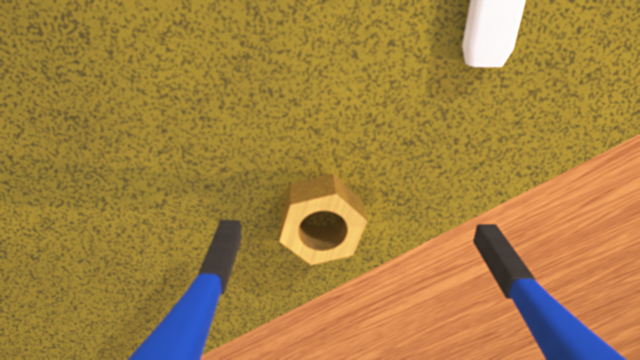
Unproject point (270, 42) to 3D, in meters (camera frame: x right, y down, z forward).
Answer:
(-0.018, -0.049, 0.138)

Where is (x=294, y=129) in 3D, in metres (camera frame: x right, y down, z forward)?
(-0.010, -0.020, 0.155)

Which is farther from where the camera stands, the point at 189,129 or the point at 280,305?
the point at 280,305

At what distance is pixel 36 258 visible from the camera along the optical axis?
179 millimetres

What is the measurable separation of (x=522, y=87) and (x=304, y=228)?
0.346 feet

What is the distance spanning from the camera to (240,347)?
1590 millimetres

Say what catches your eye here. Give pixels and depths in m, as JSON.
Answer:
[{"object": "nut", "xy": [326, 236], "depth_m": 0.173}]

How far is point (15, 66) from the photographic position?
0.137 meters

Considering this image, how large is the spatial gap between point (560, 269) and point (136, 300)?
1648 mm

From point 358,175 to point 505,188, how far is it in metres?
0.067

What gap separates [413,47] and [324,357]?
1.709 m

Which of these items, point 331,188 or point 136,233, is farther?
point 136,233

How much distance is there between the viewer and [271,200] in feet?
0.560

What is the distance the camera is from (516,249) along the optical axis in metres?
1.412

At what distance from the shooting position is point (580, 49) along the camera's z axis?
146 mm

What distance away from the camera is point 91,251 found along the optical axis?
0.587ft

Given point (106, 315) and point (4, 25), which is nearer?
point (4, 25)

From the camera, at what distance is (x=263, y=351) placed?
161.1cm
